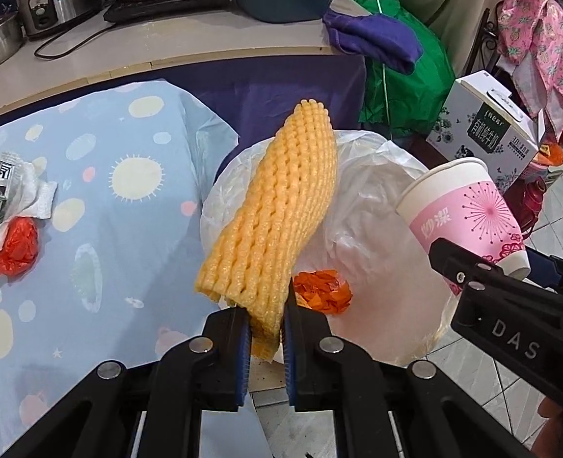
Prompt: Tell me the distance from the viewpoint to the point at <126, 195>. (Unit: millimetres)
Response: Maybe 293 millimetres.

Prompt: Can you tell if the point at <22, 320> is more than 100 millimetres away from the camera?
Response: yep

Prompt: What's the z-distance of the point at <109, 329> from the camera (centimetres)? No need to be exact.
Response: Depth: 22 centimetres.

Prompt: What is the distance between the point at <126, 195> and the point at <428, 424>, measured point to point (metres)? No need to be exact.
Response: ~0.32 metres

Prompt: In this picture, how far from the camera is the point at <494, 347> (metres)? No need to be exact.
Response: Around 0.08 metres.

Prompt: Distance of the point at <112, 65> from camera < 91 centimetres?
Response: yep

